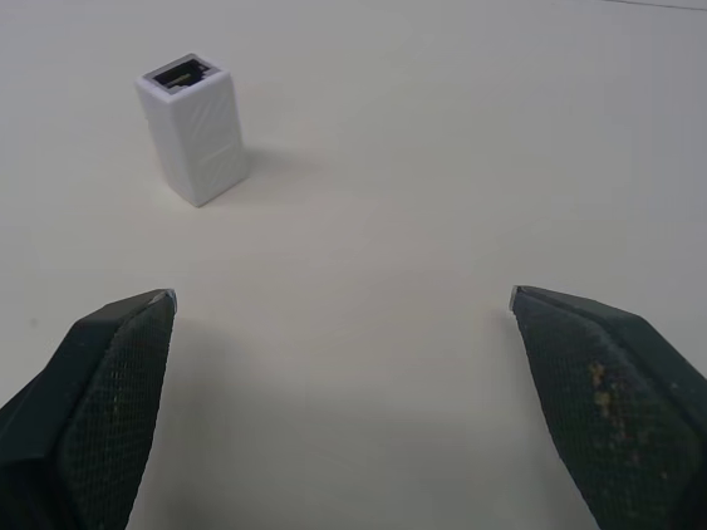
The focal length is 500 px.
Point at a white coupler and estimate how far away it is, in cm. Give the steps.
Pixel: (196, 132)
Edges: (176, 61), (220, 194)
Span in pixels = √((220 - 176)² + (194 - 61)²) = 140 px
Physical span ≈ 3.7 cm
Depth = focal length · physical span / span in pixels = 500 · 3.7 / 140 = 13.2 cm
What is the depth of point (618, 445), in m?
0.066
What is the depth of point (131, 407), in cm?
7.6
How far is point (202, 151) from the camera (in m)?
0.130
